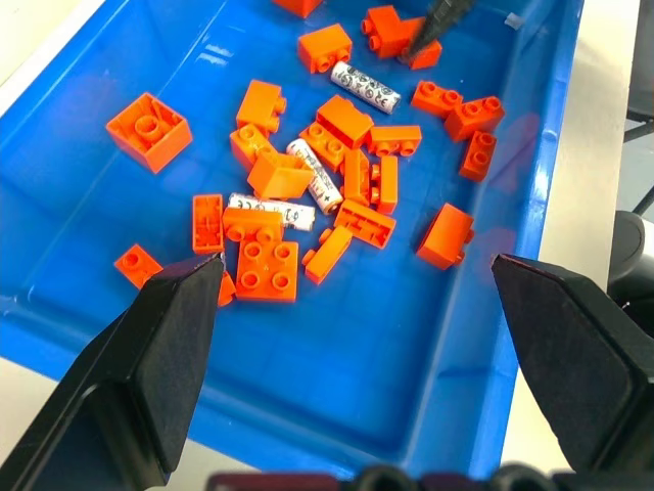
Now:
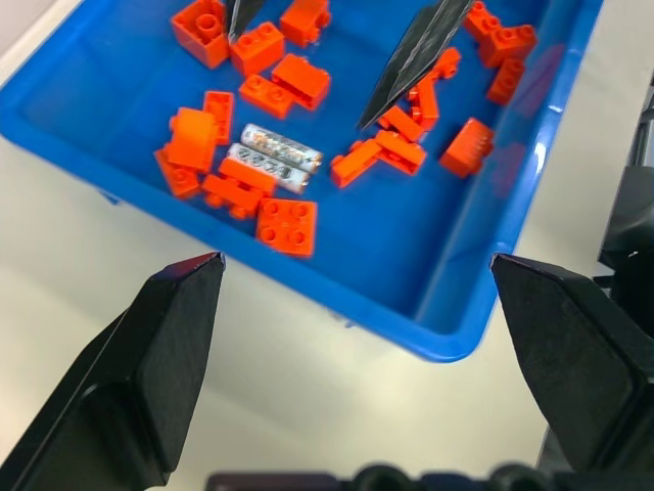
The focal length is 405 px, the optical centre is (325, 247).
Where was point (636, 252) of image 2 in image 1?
[628, 303]
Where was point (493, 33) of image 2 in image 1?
[457, 107]
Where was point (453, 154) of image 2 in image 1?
[430, 246]
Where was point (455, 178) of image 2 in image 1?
[435, 270]
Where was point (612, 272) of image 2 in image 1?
hidden
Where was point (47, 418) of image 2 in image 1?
on the gripper
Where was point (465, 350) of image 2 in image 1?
out of view
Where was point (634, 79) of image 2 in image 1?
[606, 139]
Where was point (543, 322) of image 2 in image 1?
on the gripper
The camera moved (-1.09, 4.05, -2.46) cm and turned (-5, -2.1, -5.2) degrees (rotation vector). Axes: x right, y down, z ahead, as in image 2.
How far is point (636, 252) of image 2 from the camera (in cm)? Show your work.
Same point in image 1: (628, 303)
Lens distortion: small
Corrected for the turn = (628, 303) rotated by (5, 2.1, 5.2) degrees = (643, 297)
Parallax in y = 297 - 252 = 45 px
Pixels from centre = 297 - 247 = 50 px
Depth = (focal length × move down - pixels from centre × move ahead) / parallax = (405 × 4.05 - 50 × (-2.46)) / 45 = (1640.25 - (-123)) / 45 = 1763.25 / 45 = 39.2 cm
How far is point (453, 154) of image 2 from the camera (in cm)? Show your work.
Same point in image 1: (430, 246)
Lens distortion: small
Corrected for the turn = (430, 246) rotated by (5, 2.1, 5.2) degrees = (448, 221)
Parallax in y = 221 - 154 = 67 px
Pixels from centre = 221 - 247 = -26 px
Depth = (focal length × move down - pixels from centre × move ahead) / parallax = (405 × 4.05 - (-26) × (-2.46)) / 67 = (1640.25 - 63.96) / 67 = 1576.29 / 67 = 23.5 cm
